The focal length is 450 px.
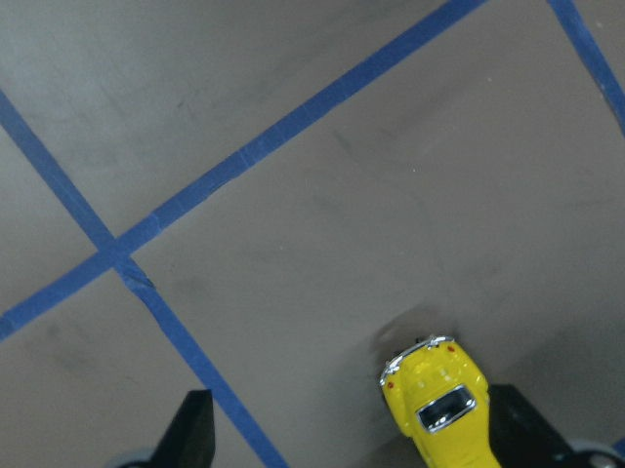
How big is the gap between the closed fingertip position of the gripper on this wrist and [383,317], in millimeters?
64

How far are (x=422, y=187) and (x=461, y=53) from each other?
2.47 inches

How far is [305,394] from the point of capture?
0.221 m

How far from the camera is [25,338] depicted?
20.9cm

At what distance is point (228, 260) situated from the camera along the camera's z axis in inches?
8.28

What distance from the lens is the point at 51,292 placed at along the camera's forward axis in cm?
20.8

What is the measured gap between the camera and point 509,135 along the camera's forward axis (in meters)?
0.210

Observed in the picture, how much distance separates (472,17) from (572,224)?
0.356 feet

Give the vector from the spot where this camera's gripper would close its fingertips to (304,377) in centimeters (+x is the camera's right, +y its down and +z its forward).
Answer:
(-1.8, 1.2, 6.0)

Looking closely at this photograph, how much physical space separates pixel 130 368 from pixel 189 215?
0.258ft

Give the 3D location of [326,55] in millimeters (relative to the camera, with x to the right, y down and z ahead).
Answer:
(4, -78, 200)

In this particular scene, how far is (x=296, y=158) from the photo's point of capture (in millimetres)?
206

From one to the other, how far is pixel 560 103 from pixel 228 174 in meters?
0.157

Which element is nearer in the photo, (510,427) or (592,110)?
(510,427)

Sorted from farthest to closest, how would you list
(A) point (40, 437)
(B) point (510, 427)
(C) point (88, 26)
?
(A) point (40, 437) → (C) point (88, 26) → (B) point (510, 427)

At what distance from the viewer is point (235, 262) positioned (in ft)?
0.691

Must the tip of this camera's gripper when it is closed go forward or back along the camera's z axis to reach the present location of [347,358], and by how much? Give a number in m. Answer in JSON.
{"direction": "forward", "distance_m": 0.060}

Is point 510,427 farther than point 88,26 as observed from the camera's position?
No

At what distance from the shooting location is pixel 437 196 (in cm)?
21.2

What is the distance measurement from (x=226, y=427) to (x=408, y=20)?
0.688ft

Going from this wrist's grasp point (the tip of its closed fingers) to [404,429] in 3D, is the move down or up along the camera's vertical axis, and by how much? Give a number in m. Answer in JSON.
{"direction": "down", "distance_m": 0.037}

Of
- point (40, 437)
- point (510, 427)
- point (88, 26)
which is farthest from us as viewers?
point (40, 437)

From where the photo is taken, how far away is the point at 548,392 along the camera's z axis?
8.98 inches

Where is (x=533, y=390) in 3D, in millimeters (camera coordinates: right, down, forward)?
(109, 81, 227)

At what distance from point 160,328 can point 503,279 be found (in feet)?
0.543

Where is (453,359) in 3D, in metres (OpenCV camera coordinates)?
(0.065, 0.062, 0.216)

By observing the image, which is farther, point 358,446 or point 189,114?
point 358,446
